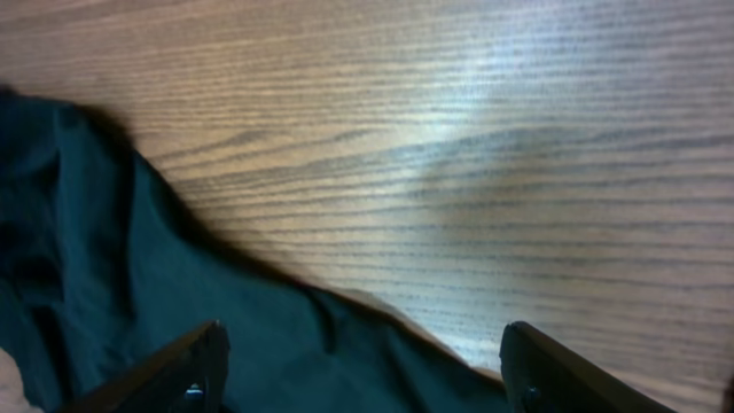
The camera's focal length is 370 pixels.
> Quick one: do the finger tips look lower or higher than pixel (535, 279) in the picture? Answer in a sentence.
In the picture, the finger tips appear lower than pixel (535, 279).
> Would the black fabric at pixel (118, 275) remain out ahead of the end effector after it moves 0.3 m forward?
no
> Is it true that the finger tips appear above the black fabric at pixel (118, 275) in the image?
No.
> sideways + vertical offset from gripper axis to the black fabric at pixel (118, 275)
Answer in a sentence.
Move the gripper 0.193 m to the left and 0.099 m down.
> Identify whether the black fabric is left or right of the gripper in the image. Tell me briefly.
From what I can see, left.
